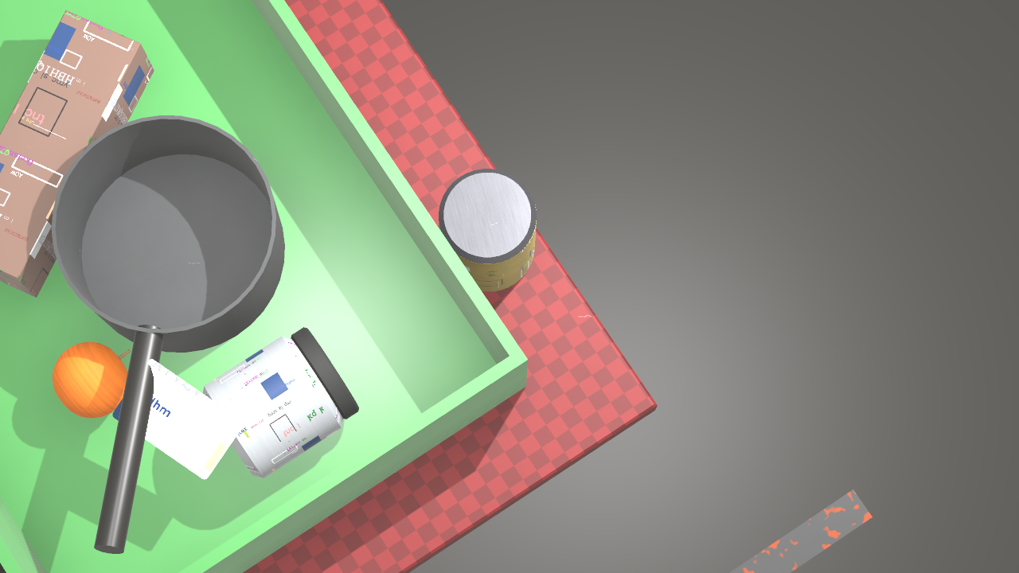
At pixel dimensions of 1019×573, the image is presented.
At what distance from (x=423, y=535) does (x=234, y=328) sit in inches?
8.61

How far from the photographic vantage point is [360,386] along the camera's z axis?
1.719 m

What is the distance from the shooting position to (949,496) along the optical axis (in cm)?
239.1

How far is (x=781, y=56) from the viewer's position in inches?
98.28

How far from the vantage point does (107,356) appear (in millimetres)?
1675

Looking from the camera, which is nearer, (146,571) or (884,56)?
(146,571)

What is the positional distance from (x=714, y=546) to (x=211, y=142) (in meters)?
0.903

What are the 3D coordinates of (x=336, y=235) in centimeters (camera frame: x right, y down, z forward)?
(-13.9, -4.1, 174.5)

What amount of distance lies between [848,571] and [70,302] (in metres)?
1.007

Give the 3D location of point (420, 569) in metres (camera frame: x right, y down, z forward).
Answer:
(-0.097, 0.308, 2.372)

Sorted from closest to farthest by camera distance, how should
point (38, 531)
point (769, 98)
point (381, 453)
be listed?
point (381, 453), point (38, 531), point (769, 98)

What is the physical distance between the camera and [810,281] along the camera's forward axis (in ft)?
8.008

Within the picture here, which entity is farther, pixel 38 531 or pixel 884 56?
pixel 884 56

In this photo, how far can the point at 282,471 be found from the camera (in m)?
1.705

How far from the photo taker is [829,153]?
2472 millimetres

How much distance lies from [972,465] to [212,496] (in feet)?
3.339

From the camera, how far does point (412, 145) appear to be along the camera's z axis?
69.46 inches

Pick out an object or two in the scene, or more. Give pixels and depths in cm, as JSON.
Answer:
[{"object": "box", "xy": [56, 130], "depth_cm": 169.0}, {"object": "can", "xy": [490, 227], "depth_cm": 163.7}]
